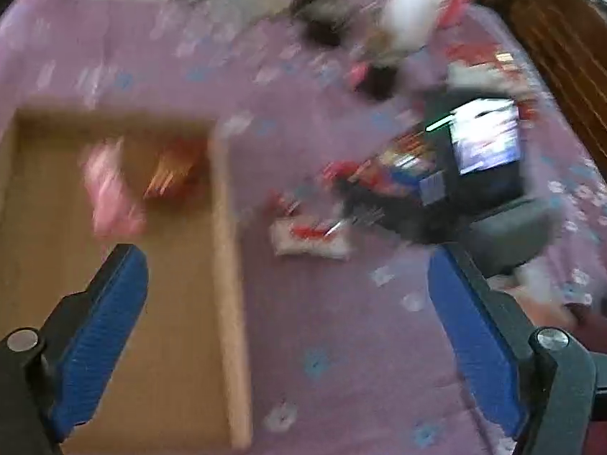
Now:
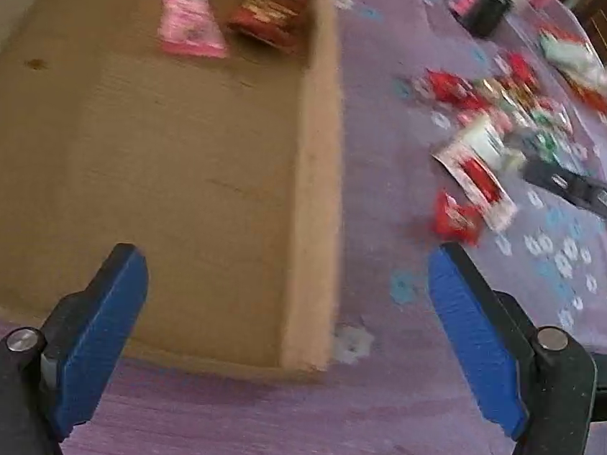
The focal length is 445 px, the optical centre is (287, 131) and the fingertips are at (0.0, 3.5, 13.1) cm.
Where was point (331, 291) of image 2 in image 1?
[248, 387]
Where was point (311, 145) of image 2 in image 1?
[221, 279]
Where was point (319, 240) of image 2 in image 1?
[236, 353]
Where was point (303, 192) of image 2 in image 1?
[222, 319]
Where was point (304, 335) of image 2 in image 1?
[238, 423]
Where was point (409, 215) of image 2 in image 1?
[314, 309]
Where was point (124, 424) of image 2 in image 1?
out of view
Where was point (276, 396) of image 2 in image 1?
out of view
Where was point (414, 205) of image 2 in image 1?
[318, 298]
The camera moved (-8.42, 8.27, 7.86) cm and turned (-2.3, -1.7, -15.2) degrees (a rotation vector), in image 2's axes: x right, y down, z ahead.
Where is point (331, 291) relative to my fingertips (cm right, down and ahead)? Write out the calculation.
Same point in image 1: (248, 387)
Lens distortion: too large to triangulate
Estimated depth ~ 18.6 cm
Right of the camera ~ 2.0 cm
Down from the camera ~ 7.1 cm
From the fingertips = (right, down, depth) - fingertips = (2.0, 7.1, 18.6) - (0.0, 3.5, 13.1) = (2.0, 3.6, 5.5) cm
Between the fingers? no
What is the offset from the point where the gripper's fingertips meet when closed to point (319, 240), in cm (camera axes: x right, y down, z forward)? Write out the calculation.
Same point in image 1: (236, 353)
Lens distortion: too large to triangulate
Estimated depth ~ 21.3 cm
Right of the camera ~ 1.6 cm
Down from the camera ~ 5.4 cm
From the fingertips = (right, down, depth) - fingertips = (1.6, 5.4, 21.3) - (0.0, 3.5, 13.1) = (1.6, 1.9, 8.2) cm
Between the fingers? no
